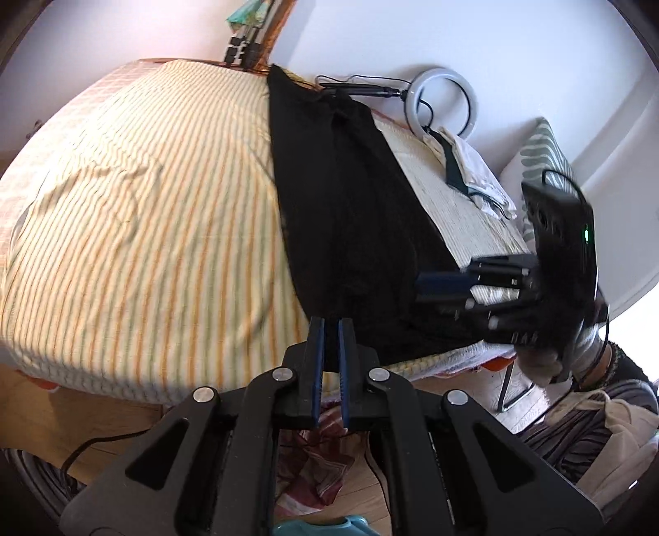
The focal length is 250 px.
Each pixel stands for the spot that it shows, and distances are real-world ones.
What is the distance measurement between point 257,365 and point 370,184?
0.817ft

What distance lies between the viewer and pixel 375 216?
27.6 centimetres

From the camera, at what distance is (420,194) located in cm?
38.4

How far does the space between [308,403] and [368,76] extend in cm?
63.8

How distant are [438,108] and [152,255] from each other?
761 mm

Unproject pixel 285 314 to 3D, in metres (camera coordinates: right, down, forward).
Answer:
(-0.031, 0.034, 0.172)

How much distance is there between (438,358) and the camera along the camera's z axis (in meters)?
0.198

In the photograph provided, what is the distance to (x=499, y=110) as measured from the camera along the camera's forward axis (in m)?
0.582

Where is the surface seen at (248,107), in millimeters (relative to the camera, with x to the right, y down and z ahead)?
(-119, -228, 306)

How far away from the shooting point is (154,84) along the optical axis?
246 millimetres

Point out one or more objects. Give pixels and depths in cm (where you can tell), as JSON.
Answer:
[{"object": "bed", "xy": [136, 230], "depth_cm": 15.1}, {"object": "long black garment", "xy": [349, 221], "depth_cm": 25.4}, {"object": "white ring light", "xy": [447, 102]}, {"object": "striped pillow", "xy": [538, 152]}]

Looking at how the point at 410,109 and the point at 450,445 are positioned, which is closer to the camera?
the point at 450,445

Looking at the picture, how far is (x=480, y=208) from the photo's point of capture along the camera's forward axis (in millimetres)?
505

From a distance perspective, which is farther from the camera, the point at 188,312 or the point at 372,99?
the point at 372,99

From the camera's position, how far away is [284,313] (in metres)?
0.172

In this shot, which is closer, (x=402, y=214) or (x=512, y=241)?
(x=402, y=214)

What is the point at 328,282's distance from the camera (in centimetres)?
20.0

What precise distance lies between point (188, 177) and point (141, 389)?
6.98 inches
